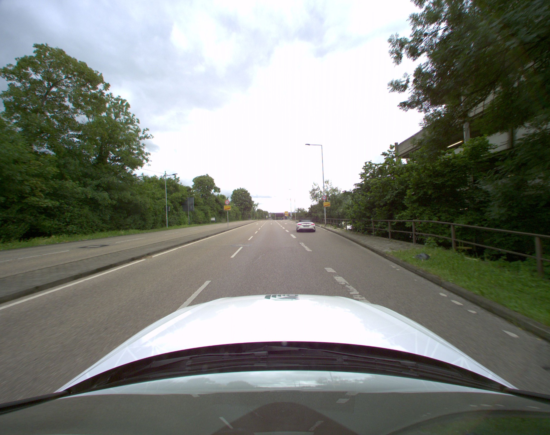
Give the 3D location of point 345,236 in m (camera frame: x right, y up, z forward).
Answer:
(4.78, -1.42, 14.69)

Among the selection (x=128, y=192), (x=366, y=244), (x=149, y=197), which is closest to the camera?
(x=366, y=244)

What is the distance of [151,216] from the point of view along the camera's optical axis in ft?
85.6

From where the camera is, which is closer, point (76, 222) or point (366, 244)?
point (366, 244)

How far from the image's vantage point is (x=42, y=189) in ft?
43.0

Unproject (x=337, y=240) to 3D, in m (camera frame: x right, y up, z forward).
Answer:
(3.67, -1.51, 12.80)

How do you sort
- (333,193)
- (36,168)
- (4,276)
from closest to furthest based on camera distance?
(4,276), (36,168), (333,193)

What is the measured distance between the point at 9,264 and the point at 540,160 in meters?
16.4

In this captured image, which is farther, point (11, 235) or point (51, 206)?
point (51, 206)

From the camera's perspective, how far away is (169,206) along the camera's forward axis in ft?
106

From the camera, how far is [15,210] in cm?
1197

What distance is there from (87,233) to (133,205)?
643 centimetres

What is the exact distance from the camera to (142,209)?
76.3 ft

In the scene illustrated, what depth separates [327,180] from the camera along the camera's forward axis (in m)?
38.9

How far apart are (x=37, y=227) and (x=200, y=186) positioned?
140 feet

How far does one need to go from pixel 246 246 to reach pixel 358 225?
8.88 metres

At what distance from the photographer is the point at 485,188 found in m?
6.83

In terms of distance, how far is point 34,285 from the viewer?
14.5 ft

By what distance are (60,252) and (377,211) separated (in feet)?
53.4

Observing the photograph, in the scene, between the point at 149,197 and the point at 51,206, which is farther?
the point at 149,197

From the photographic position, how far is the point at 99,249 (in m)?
10.2

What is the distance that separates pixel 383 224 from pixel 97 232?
71.8 ft

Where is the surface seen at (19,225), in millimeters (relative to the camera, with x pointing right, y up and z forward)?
(-15379, -531, 12193)
